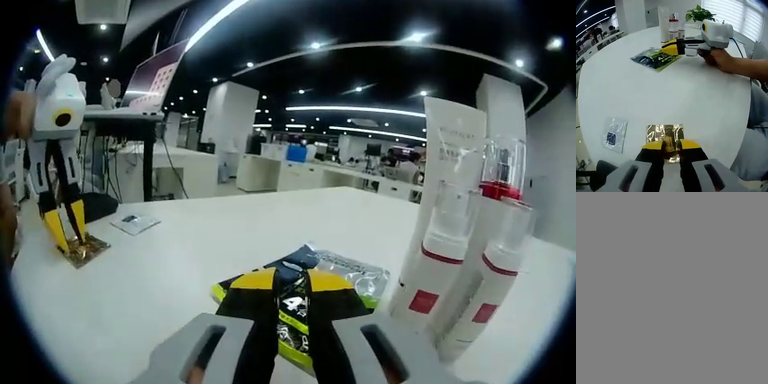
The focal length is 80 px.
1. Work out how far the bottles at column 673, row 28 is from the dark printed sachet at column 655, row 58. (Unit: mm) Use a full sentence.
The distance of the bottles at column 673, row 28 from the dark printed sachet at column 655, row 58 is about 125 millimeters.
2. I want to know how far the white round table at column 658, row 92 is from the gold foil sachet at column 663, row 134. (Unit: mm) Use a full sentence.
The real-world distance between the white round table at column 658, row 92 and the gold foil sachet at column 663, row 134 is approximately 86 millimeters.
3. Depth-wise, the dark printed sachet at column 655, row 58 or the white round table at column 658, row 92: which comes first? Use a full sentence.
Depth-wise, of the dark printed sachet at column 655, row 58 and the white round table at column 658, row 92, the nearer is the white round table.
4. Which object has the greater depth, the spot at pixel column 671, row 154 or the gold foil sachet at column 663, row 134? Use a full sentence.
Between the spot at pixel column 671, row 154 and the gold foil sachet at column 663, row 134, the object deeper in the scene is the gold foil sachet at column 663, row 134.
